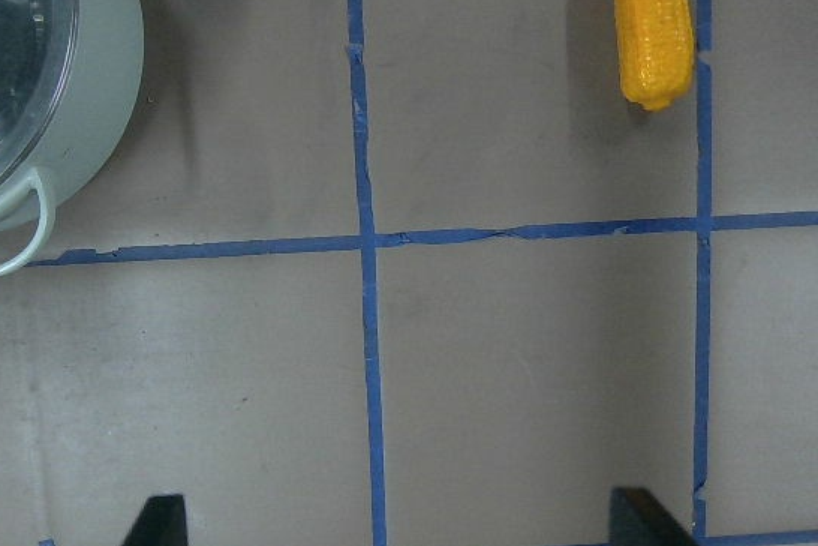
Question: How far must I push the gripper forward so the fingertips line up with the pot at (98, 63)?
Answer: 21.8 cm

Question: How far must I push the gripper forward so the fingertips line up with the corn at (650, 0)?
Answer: 28.8 cm

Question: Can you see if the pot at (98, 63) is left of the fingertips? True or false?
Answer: true

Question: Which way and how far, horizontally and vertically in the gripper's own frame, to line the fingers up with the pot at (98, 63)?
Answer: 14.1 cm left / 14.0 cm up

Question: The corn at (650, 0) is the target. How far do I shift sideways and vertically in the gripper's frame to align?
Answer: 17.9 cm right / 19.1 cm up

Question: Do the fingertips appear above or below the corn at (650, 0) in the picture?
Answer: below

